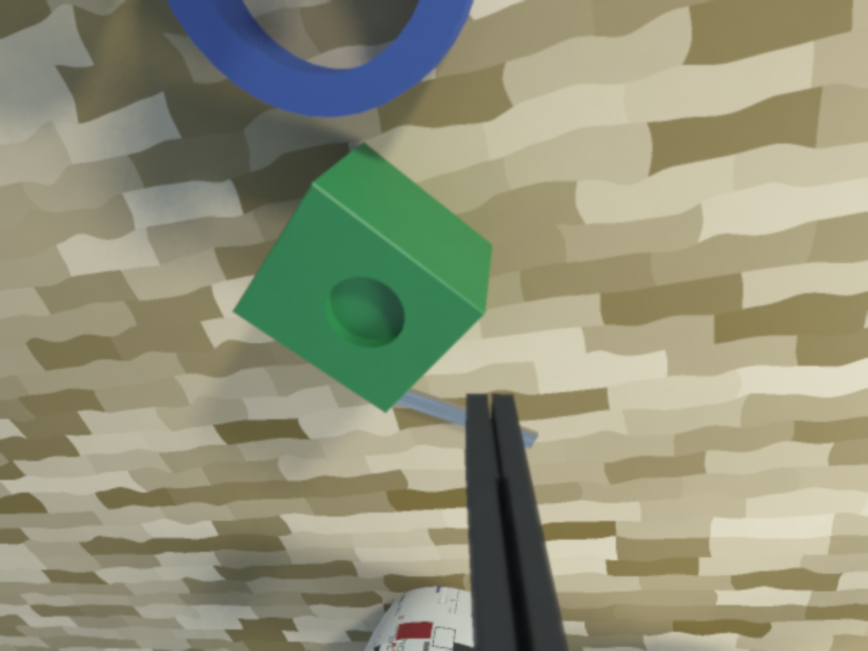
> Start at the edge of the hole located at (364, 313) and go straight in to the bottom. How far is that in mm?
5
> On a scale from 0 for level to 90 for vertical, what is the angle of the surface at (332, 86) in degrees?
0
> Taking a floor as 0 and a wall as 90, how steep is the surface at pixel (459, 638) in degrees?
80
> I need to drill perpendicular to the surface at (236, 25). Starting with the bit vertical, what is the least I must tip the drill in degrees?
89
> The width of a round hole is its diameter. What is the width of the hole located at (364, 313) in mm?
27
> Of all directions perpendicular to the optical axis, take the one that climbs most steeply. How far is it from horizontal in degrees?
32
